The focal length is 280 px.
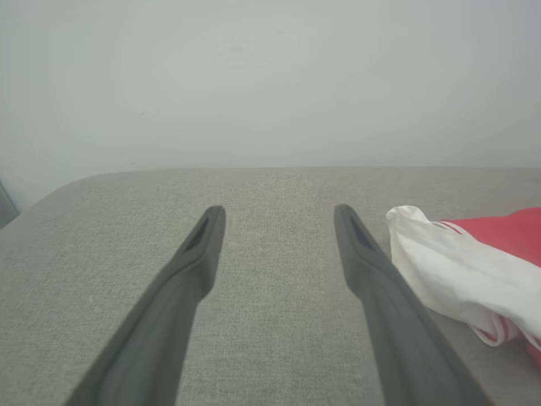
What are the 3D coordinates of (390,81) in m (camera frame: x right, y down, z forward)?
(0.229, -0.232, 0.500)

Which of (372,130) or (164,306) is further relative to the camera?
(372,130)

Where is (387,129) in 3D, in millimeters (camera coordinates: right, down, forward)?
(242, -153, 551)

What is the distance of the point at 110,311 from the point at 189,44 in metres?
0.456

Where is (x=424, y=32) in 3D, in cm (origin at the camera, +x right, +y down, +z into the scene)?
(27.3, -30.4, 45.3)

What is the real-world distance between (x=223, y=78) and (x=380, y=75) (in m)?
0.297

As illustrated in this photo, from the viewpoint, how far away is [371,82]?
0.504 metres

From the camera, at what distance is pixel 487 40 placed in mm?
451

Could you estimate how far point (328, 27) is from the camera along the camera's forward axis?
0.460 meters

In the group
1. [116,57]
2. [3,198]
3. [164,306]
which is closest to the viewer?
[164,306]

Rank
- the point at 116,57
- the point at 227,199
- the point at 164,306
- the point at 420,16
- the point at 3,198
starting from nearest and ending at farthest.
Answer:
the point at 164,306 < the point at 227,199 < the point at 420,16 < the point at 116,57 < the point at 3,198

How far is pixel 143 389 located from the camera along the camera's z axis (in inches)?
2.16

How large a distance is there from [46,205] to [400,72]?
0.610 m

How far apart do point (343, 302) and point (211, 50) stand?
1.575ft

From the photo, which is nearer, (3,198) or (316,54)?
(316,54)

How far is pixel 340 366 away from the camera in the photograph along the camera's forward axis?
17.9 centimetres

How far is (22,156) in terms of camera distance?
24.85 inches

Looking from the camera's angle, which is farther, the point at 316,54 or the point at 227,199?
the point at 316,54

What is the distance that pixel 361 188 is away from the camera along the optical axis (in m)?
0.360

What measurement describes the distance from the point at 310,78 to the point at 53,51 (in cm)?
48.1

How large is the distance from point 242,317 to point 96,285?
13.6cm

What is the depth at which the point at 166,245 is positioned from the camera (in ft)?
0.922

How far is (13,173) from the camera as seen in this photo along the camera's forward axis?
0.657 meters
